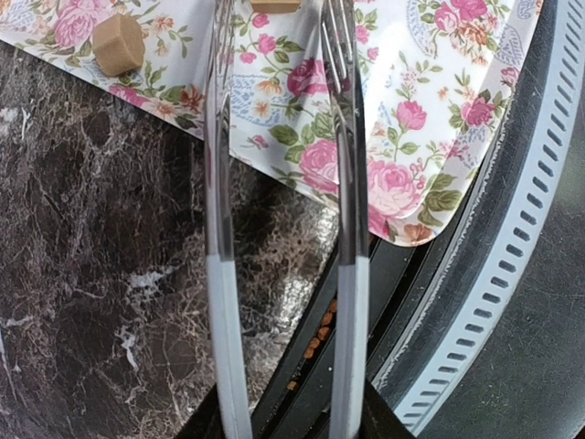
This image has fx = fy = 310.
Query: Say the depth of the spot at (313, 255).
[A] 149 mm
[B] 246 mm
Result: [A] 149 mm
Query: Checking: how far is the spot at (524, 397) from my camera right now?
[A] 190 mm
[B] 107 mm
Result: [A] 190 mm
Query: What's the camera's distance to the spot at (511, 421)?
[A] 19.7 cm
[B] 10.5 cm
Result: [A] 19.7 cm
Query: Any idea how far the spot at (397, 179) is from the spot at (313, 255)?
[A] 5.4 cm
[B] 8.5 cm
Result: [A] 5.4 cm
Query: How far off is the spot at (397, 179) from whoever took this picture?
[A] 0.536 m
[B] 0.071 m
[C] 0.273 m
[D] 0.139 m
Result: [D] 0.139 m
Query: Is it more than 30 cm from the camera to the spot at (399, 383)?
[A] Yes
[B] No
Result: [B] No
